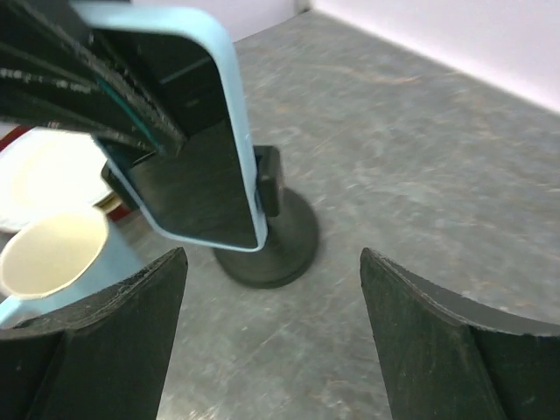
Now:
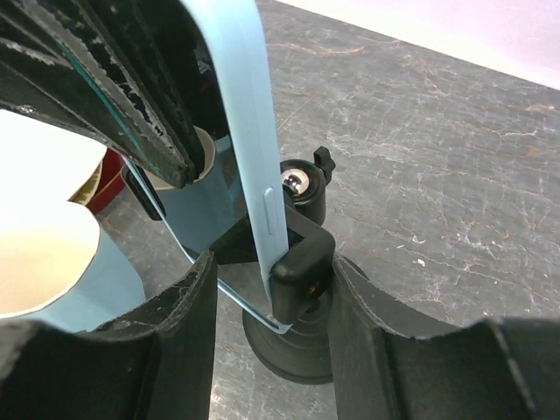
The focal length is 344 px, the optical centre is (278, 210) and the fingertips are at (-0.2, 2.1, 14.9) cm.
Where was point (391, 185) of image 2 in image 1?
[407, 227]
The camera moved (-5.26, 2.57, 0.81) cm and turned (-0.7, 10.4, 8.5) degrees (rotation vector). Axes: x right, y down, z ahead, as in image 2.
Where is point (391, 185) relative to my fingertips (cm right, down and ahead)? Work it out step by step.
Same point in image 1: (407, 227)
Lens distortion: small
With the camera's turn undone = (407, 227) rotated by (0.7, -10.4, -8.5) degrees = (341, 208)
Disparity in x = 341 - 391 = -50 px
Pixels from centre = 341 - 278 = 63 px
Depth = (focal length * move right - pixels from centre * move ahead) / disparity = (344 * (-5.26) - 63 * 0.81) / (-50) = (-1809.44 - 51.03) / (-50) = -1860.47 / (-50) = 37.2 cm
Right of the camera = (x - centre x) * depth / focal length = (391 - 278) * 37.2 / 344 = 12.2 cm
Down from the camera = (y - centre y) * depth / focal length = (185 - 210) * 37.2 / 344 = -2.7 cm
Offset = (right, down, depth) - fingertips = (12.2, -2.7, 37.2) - (-0.2, 2.1, 14.9) = (12.4, -4.8, 22.3) cm
Between the fingers? no
